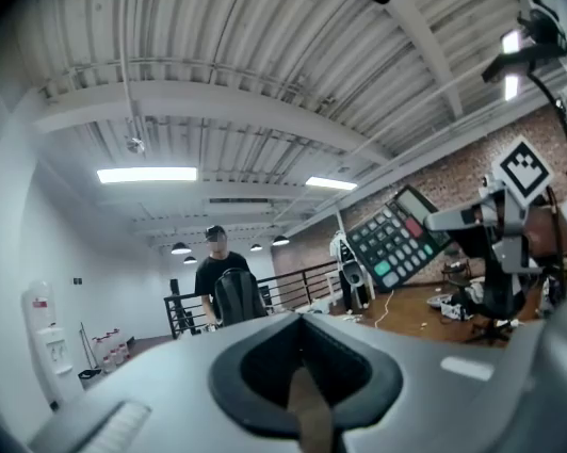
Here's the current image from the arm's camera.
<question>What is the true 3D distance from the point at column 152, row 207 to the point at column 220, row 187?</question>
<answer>around 5.8 feet</answer>
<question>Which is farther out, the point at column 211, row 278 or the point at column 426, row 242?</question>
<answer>the point at column 211, row 278</answer>
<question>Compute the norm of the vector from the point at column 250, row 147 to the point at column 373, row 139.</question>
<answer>around 5.8 feet</answer>
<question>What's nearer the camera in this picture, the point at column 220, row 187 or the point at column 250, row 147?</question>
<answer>the point at column 250, row 147</answer>
